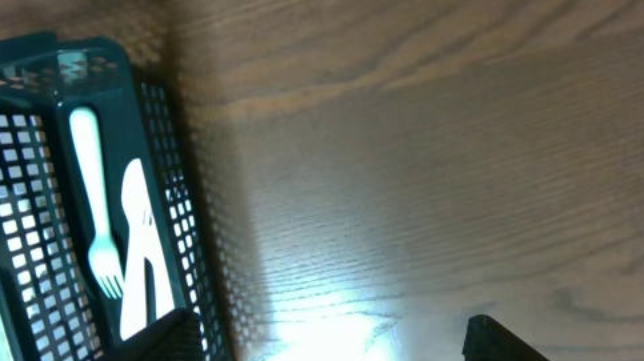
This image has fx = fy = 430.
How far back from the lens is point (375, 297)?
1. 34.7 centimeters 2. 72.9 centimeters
1
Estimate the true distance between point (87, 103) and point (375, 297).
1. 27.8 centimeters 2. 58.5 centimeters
1
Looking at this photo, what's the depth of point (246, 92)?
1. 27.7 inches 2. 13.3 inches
2
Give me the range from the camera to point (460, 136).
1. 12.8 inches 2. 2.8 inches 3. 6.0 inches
1
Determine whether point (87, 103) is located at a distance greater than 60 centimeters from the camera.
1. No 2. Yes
1
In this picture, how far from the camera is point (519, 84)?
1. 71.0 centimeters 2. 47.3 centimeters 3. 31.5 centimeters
3
